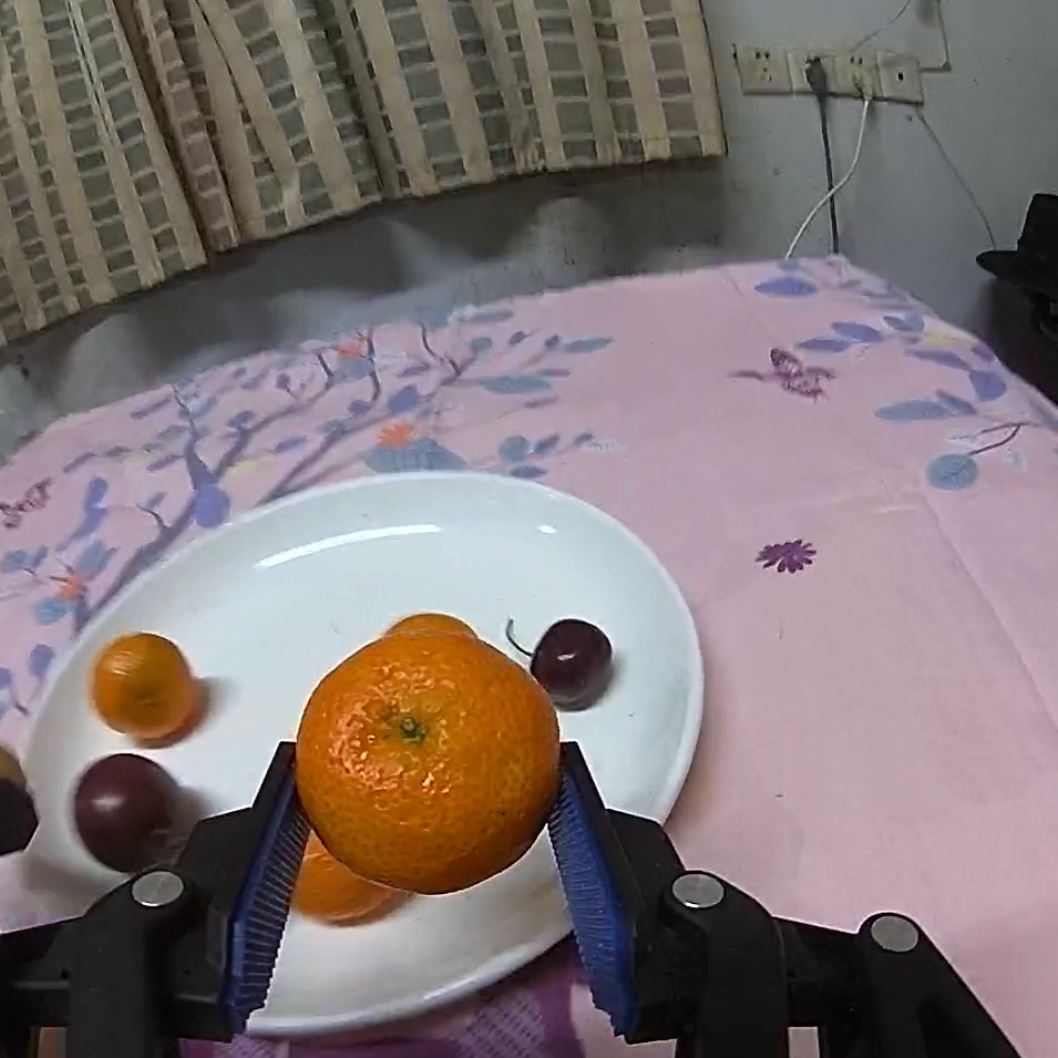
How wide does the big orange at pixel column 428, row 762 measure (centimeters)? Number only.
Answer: 4.2
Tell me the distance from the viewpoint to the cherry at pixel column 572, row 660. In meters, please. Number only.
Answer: 0.219
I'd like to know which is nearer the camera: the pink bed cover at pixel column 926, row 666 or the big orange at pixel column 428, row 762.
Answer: big orange
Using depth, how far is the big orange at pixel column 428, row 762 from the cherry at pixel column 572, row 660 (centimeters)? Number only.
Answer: 12.8
